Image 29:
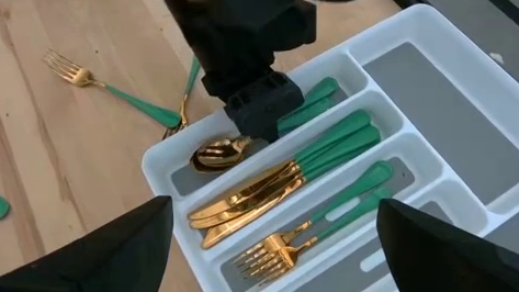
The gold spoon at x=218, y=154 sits 38 cm from the camera.
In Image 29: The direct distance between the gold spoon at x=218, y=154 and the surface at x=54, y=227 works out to 20 cm.
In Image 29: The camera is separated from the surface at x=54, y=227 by 38 cm.
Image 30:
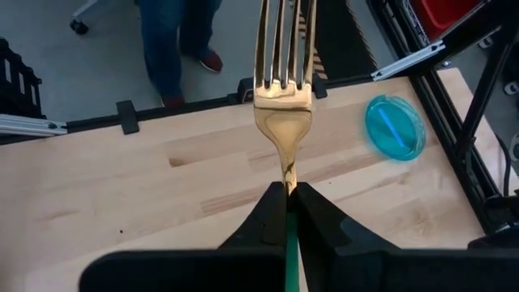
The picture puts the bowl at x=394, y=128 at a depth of 59 cm.
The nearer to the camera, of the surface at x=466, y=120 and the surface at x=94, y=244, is the surface at x=94, y=244.
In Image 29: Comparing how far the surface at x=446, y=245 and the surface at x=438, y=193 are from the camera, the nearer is the surface at x=446, y=245.
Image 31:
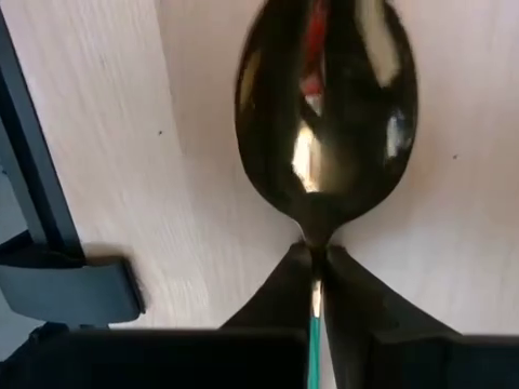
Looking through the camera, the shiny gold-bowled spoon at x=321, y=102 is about 8 cm away.
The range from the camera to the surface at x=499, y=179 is 8 cm.
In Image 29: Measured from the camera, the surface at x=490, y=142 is 41 cm away.
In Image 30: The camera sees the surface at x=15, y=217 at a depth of 36 cm.
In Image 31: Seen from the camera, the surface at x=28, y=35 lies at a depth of 10 cm.
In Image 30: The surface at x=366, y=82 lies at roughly 61 cm from the camera.
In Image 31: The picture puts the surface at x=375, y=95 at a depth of 8 cm.
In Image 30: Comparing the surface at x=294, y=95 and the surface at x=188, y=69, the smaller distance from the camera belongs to the surface at x=294, y=95.
